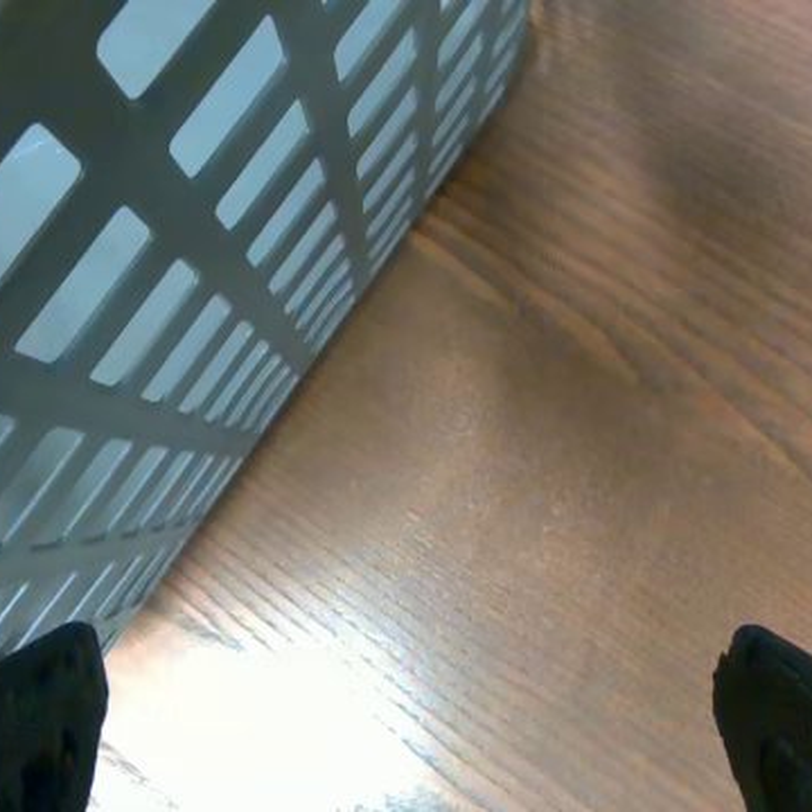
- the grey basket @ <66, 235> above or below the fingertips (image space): Above.
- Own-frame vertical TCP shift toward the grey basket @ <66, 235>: Up.
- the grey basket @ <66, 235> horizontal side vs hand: Left.
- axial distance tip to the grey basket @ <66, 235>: 43 millimetres.
